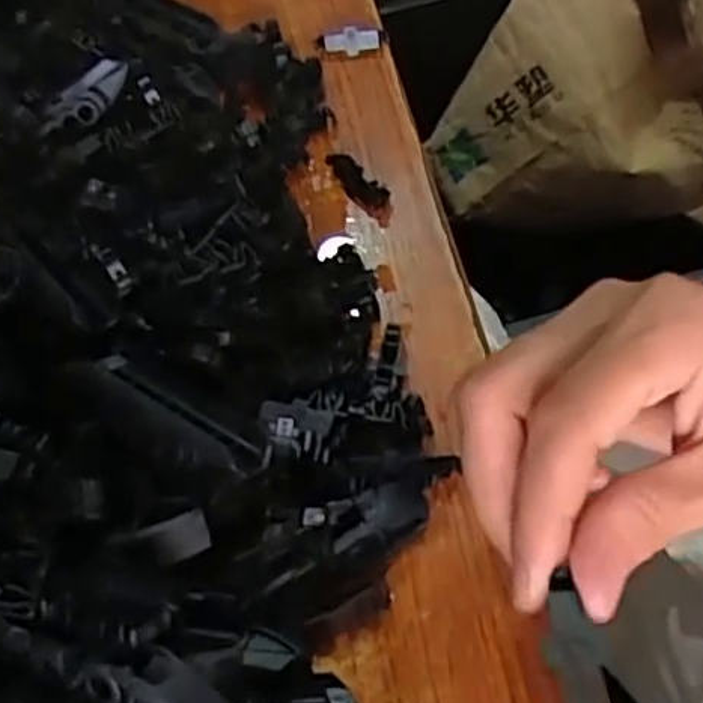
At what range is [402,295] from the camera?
33.8cm

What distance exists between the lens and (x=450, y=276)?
345 millimetres

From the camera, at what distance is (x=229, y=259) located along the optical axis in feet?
1.02

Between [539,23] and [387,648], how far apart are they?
65.7cm

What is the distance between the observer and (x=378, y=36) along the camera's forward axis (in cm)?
40.8

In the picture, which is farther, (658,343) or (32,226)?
(32,226)

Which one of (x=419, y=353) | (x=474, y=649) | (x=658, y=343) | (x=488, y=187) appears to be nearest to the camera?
(x=658, y=343)

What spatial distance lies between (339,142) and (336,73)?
0.04m

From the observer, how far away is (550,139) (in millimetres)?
788

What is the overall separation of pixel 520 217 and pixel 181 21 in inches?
18.86

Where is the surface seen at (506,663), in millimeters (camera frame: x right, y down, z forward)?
(46, 92, 274)

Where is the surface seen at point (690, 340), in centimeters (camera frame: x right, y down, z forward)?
(7.8, -0.4, 20.3)

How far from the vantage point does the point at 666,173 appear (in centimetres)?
79.8

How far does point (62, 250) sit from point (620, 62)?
626 millimetres

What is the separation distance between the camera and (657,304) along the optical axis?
20.7 centimetres

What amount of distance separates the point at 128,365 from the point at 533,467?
5.89 inches

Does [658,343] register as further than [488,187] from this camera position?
No

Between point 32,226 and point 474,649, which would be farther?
point 32,226

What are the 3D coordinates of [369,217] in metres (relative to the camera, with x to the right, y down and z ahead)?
(0.007, -0.058, 0.360)

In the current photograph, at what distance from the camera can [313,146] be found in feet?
1.27

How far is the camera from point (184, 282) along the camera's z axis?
0.31m

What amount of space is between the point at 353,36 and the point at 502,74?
1.372ft

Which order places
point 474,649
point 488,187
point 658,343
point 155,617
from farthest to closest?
point 488,187, point 474,649, point 155,617, point 658,343
